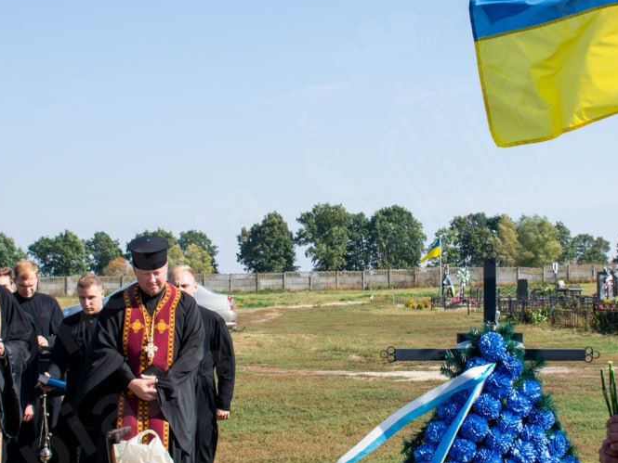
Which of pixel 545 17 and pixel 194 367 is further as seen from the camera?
pixel 194 367

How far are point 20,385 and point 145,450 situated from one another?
1.20m

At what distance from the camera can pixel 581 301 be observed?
2818 centimetres

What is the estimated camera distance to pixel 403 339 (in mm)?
25281

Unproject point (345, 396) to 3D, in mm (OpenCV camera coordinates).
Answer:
(556, 2525, 14480)

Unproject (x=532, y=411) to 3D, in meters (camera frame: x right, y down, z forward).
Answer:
(0.89, 0.72, 3.77)

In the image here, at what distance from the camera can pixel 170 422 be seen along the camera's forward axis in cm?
642

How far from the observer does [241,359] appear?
20844mm

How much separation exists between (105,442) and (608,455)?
3915 mm

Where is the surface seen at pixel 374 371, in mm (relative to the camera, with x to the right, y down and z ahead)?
(1268, 2690, 18171)

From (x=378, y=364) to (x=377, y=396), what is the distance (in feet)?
16.1

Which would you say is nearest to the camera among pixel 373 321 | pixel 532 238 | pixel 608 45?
pixel 608 45

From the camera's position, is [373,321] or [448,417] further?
[373,321]

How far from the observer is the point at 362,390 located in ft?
50.0

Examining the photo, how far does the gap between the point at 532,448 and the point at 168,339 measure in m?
3.40

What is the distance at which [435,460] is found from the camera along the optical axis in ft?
12.1

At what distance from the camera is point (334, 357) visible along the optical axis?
20935mm

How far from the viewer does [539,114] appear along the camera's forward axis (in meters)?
5.08

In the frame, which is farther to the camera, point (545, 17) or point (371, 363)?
point (371, 363)

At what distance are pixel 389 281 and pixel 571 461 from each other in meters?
65.3

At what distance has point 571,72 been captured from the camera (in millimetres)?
5038

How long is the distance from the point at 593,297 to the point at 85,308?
24.9 m

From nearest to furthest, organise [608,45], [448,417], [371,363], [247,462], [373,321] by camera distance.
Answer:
1. [448,417]
2. [608,45]
3. [247,462]
4. [371,363]
5. [373,321]
